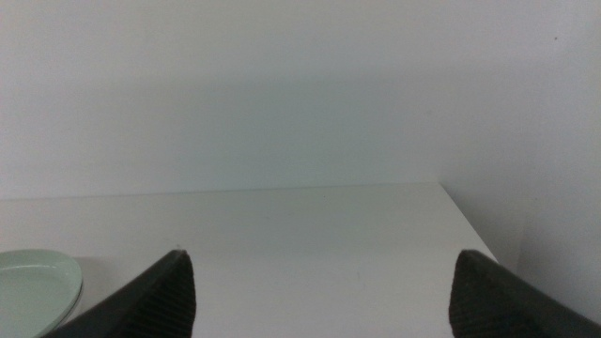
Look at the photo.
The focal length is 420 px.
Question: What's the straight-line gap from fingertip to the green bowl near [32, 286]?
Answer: 42.4 centimetres in a straight line.

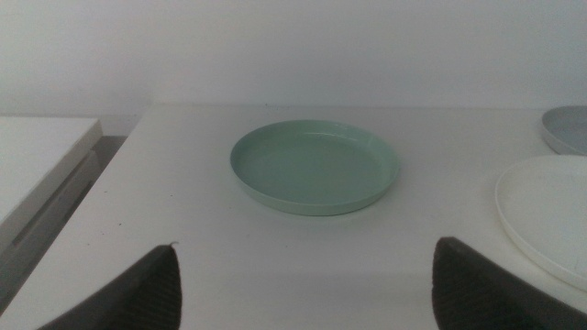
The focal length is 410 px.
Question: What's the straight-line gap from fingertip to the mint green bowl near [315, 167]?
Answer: 35.9 centimetres in a straight line.

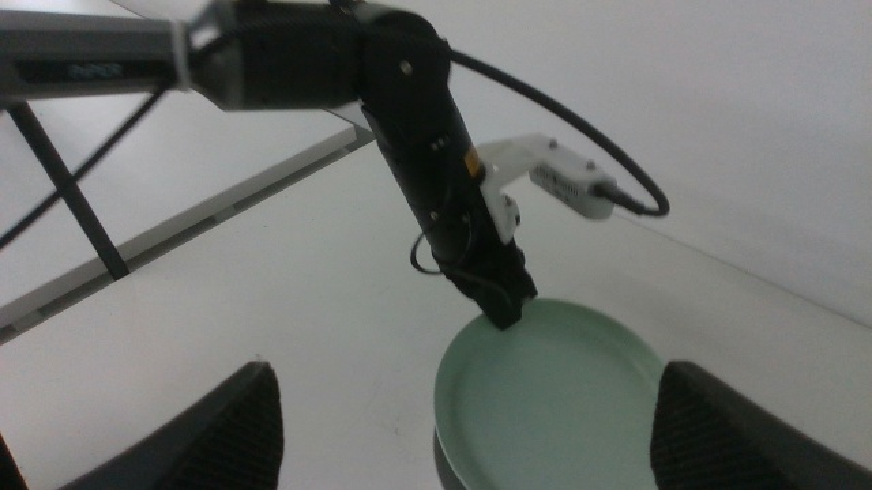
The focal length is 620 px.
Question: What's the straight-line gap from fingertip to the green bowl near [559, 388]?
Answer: 38.2 centimetres in a straight line.

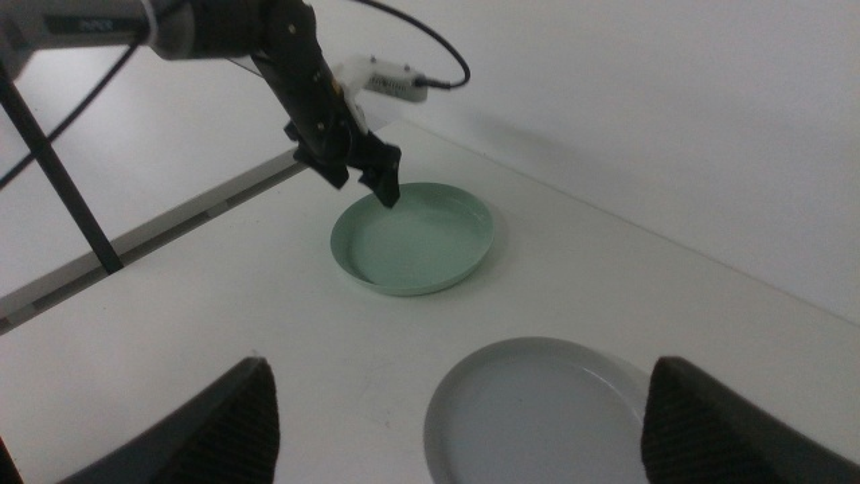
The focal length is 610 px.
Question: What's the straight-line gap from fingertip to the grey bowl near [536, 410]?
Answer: 41.8 centimetres in a straight line.

